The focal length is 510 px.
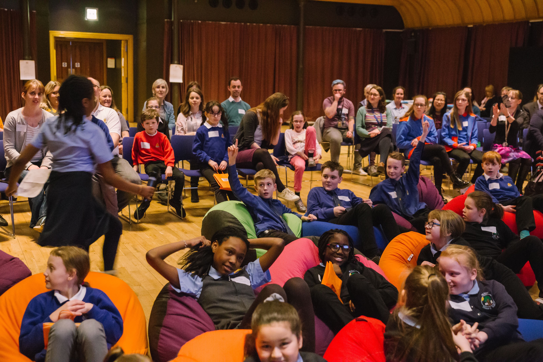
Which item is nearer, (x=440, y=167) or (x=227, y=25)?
(x=440, y=167)

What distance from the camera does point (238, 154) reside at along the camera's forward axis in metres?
5.55

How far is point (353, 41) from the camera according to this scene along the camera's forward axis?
13.0m

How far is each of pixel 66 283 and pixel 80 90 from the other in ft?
3.05

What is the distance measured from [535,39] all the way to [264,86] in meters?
5.99

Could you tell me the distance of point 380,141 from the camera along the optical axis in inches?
278

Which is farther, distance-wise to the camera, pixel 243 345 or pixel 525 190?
pixel 525 190

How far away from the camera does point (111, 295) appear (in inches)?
102

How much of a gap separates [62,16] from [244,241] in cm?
954

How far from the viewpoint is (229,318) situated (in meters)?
2.52

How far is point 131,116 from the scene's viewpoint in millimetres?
11789

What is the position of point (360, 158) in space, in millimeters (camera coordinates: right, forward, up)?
(1345, 7652, 344)

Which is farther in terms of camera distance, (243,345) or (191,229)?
(191,229)

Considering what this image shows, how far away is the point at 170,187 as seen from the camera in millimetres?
5570

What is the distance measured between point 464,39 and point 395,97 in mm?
4790

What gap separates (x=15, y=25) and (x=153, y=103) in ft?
17.7

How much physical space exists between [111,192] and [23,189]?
2.91ft

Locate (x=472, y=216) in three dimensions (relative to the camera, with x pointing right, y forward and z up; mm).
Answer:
(1432, 3615, -256)

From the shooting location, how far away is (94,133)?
2.54 metres

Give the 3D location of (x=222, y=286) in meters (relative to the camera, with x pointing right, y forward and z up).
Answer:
(-0.25, 2.61, -0.54)

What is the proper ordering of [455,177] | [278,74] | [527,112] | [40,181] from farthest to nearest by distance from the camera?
[278,74]
[527,112]
[455,177]
[40,181]

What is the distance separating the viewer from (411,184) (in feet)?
14.6

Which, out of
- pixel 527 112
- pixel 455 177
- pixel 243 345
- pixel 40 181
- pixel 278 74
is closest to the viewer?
pixel 243 345
